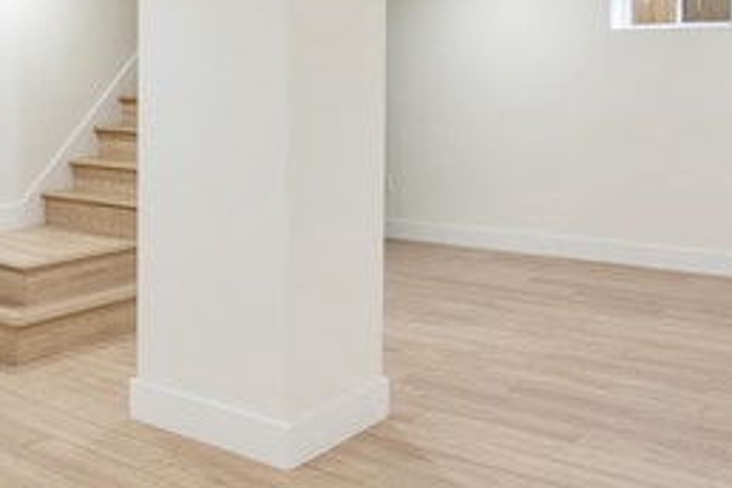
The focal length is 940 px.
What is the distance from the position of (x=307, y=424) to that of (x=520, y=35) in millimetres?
4653

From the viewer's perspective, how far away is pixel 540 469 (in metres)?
3.42

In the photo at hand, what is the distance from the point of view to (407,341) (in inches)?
193

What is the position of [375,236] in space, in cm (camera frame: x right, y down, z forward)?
(2, -3, 363)

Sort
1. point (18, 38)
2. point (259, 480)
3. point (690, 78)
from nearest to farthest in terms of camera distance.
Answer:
1. point (259, 480)
2. point (18, 38)
3. point (690, 78)

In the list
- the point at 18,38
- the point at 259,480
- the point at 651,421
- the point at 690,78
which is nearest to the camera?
the point at 259,480

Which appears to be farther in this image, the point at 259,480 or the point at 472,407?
the point at 472,407

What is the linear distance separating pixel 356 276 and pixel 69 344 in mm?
1685

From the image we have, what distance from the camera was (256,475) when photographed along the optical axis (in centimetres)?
318

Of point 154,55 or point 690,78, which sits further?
point 690,78

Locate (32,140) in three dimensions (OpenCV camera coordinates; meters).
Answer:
(-2.03, -0.62, 5.43)

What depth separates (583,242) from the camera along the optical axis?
7210 mm

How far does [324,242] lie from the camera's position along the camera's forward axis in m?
3.34

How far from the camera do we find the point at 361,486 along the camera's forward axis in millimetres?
3152

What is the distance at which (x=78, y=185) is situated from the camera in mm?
5711

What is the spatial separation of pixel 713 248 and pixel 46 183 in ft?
14.4

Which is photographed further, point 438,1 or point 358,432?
point 438,1

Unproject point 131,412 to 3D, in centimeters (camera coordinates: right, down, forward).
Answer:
(-91, 65, 361)

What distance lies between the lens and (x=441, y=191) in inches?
304

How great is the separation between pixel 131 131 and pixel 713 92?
3.81 m

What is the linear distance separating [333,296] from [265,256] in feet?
1.08

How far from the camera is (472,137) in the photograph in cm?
751

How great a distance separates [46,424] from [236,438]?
0.77 metres
